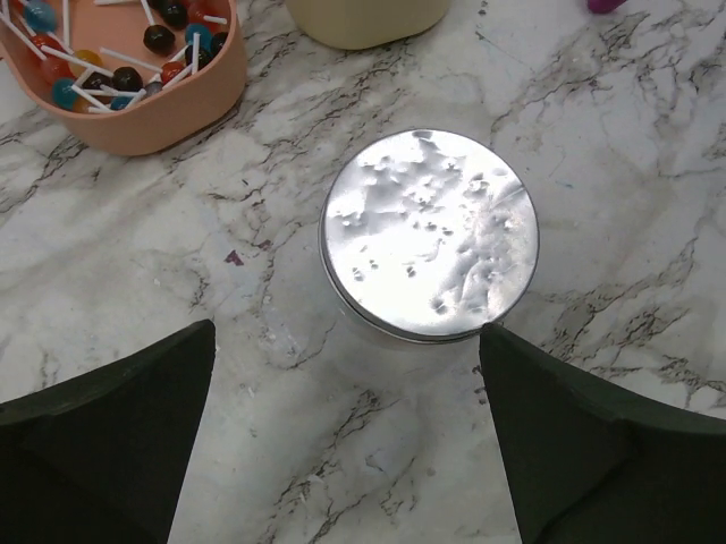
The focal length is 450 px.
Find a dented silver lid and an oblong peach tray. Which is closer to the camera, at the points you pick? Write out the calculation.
Dented silver lid: pixel (429, 238), depth ~ 16.4 cm
Oblong peach tray: pixel (160, 121), depth ~ 20.7 cm
Comparison: 16.4 < 20.7
Closer to the camera: dented silver lid
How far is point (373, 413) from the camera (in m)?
0.21
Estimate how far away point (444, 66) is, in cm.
25.7
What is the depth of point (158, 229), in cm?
22.4
